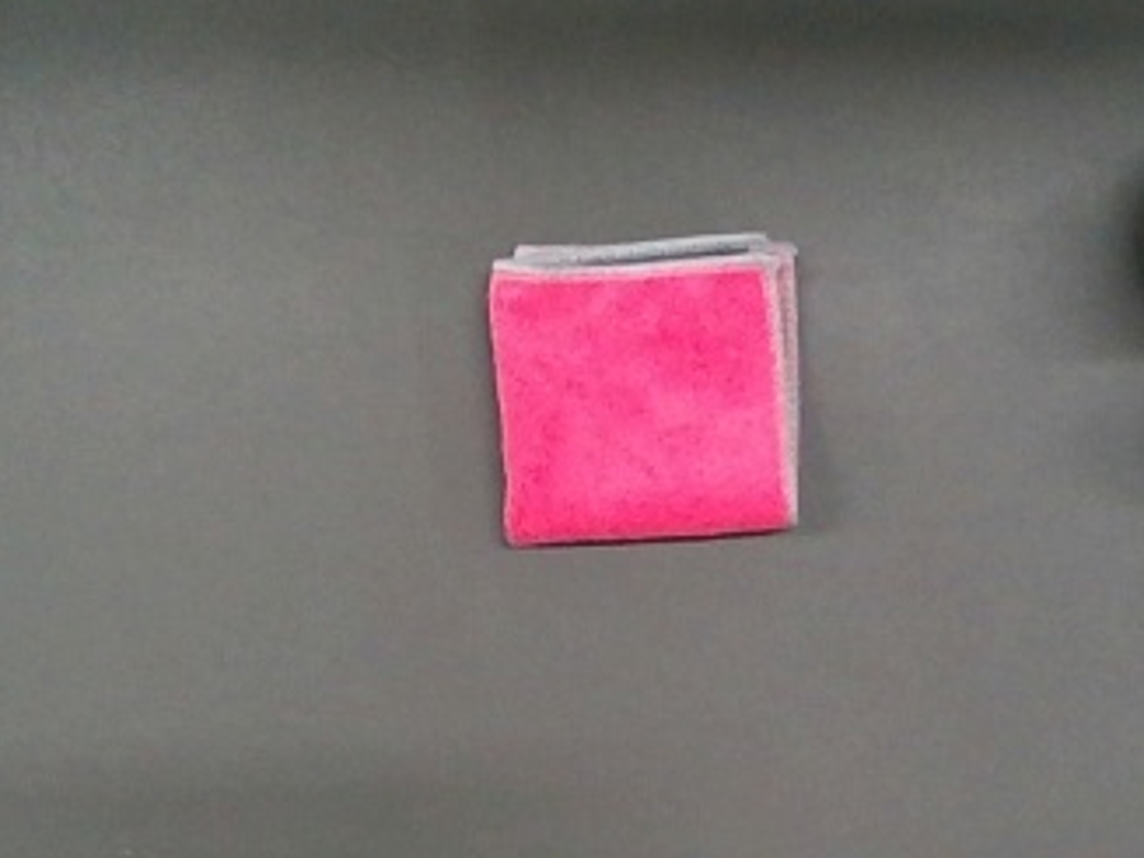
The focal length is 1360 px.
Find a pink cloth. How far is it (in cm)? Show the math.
Pixel: (645, 358)
Edges: (498, 398), (795, 384)
Apparent span = √((795 - 498)² + (398 - 384)²) = 297 px
True span ≈ 12.2 cm
Distance = focal length · true span / apparent span = 1360 · 12.2 / 297 = 55.9 cm
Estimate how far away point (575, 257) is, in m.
0.558
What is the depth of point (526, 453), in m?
0.563
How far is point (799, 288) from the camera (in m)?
0.562
